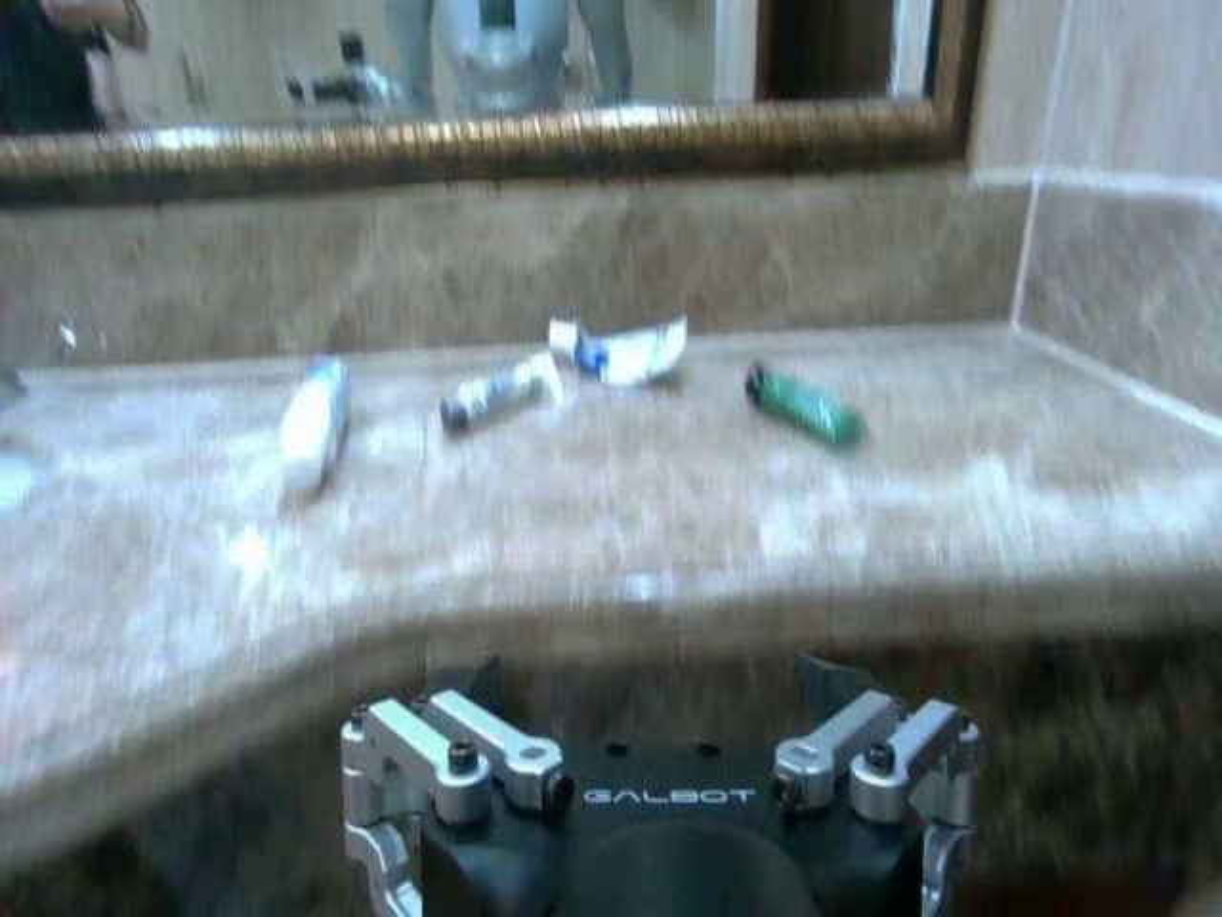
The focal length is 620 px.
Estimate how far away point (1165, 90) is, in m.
0.520
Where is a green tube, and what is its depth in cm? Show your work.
Pixel: (783, 396)
Edge pixels: (748, 377), (859, 436)
Size in pixels = √((859 - 748)² + (436 - 377)²) = 126 px
Actual size ≈ 9.9 cm
Depth = focal length × actual size / size in pixels = 620 × 9.9 / 126 = 48.7 cm
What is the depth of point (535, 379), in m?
0.554
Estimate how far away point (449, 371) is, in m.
0.631
